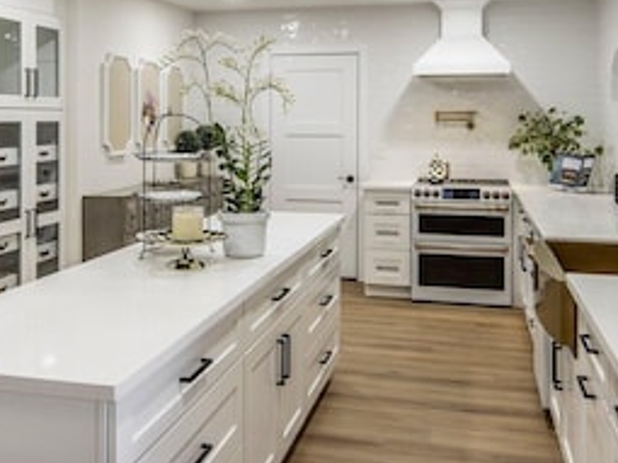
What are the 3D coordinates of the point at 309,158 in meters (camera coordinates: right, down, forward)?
(-0.01, -0.64, 7.13)

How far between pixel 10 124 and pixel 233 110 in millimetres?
3122

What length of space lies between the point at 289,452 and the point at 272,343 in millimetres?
734

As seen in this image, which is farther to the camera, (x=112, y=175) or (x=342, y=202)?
(x=342, y=202)

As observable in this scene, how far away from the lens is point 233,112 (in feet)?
24.0

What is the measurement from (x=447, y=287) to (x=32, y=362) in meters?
4.97

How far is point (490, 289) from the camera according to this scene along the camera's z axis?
6290mm

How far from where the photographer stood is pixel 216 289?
2.43 m

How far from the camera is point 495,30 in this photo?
666 cm

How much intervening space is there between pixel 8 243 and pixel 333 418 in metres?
2.01

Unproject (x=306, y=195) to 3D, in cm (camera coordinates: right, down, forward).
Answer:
(-3, -32, 717)

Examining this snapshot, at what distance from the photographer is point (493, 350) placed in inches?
200

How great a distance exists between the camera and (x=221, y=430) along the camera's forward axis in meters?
2.30

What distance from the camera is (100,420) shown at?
1600 millimetres

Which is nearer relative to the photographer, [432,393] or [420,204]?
[432,393]

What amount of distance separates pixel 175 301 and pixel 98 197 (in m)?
3.02

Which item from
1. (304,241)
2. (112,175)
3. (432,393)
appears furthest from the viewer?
(112,175)

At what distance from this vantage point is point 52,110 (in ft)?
15.8

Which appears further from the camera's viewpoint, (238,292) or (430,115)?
(430,115)

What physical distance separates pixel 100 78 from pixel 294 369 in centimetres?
287

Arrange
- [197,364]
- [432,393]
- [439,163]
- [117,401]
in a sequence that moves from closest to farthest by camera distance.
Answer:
[117,401] → [197,364] → [432,393] → [439,163]

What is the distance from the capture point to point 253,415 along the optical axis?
8.70 ft

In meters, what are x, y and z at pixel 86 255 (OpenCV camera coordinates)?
(-1.45, 0.15, 5.19)
